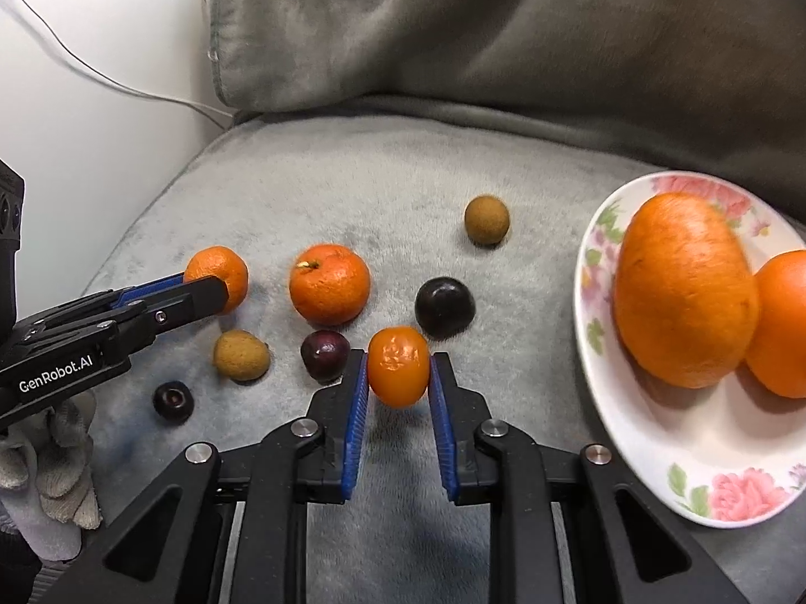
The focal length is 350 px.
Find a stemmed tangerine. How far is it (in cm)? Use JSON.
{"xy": [330, 285], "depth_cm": 15.6}
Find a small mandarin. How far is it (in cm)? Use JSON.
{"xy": [398, 366], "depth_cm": 11.0}
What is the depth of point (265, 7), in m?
0.246
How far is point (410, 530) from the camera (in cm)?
10.6
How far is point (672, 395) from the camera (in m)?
0.105
